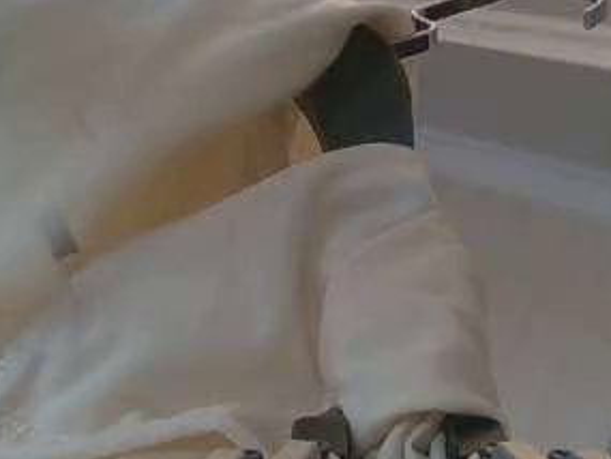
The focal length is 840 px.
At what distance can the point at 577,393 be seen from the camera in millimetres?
3429

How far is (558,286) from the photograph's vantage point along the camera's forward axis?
368.4cm

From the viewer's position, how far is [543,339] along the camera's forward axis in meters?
3.618

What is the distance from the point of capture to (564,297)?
3650 millimetres
